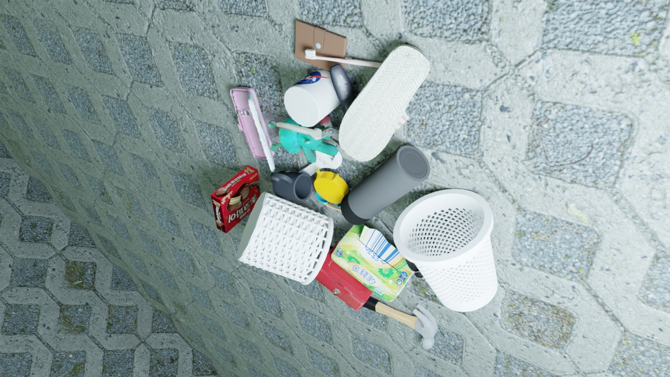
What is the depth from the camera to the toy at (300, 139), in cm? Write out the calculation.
Edges: (278, 132), (337, 152)
Real size across the view ≈ 14.6 cm
Apparent size = √((337 - 278)² + (152 - 132)²) = 62 px
Focal length ≈ 480 px
Distance from the camera = focal length × real size / apparent size = 480 × 14.6 / 62 = 113.0 cm
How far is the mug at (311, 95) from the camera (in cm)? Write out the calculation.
Edges: (288, 114), (332, 83)
Real size across the view ≈ 11.5 cm
Apparent size = √((332 - 288)² + (114 - 83)²) = 54 px
Distance from the camera = focal length × real size / apparent size = 480 × 11.5 / 54 = 102.2 cm
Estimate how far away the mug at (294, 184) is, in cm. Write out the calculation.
Edges: (272, 186), (313, 186)
Real size across the view ≈ 10.3 cm
Apparent size = 313 - 272 = 41 px
Distance from the camera = focal length × real size / apparent size = 480 × 10.3 / 41 = 120.6 cm
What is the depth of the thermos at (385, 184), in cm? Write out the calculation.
Edges: (346, 220), (423, 153)
Real size across the view ≈ 22.4 cm
Apparent size = √((423 - 346)² + (220 - 153)²) = 102 px
Distance from the camera = focal length × real size / apparent size = 480 × 22.4 / 102 = 105.4 cm
